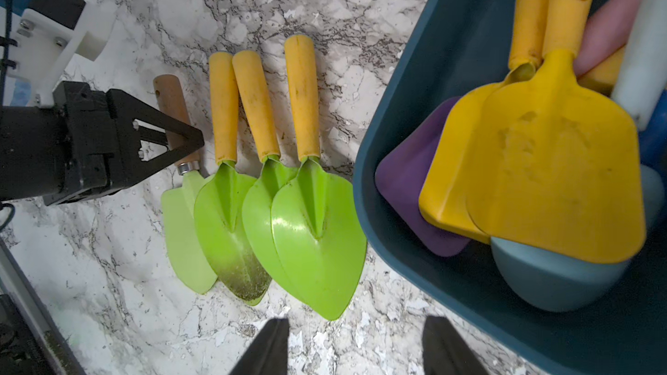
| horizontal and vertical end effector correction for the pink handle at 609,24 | Right: 5.6 inches; up: 3.0 inches. |
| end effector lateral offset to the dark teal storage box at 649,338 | Right: 5.1 inches. |
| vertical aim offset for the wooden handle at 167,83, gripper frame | Up: 0.9 inches. |
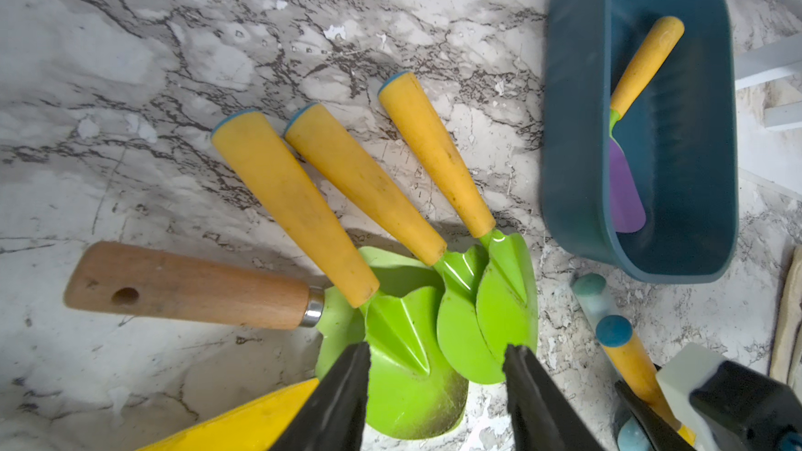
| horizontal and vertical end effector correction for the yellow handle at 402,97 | Left: 0.7 inches; up: 2.0 inches. |
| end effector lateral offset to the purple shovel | Right: 6.5 inches. |
